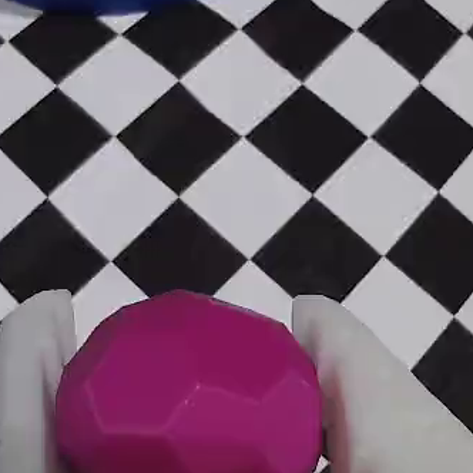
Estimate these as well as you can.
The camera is 15.2 cm above the table.
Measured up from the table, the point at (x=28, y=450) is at 6.6 cm.
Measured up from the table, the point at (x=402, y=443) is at 7.1 cm.
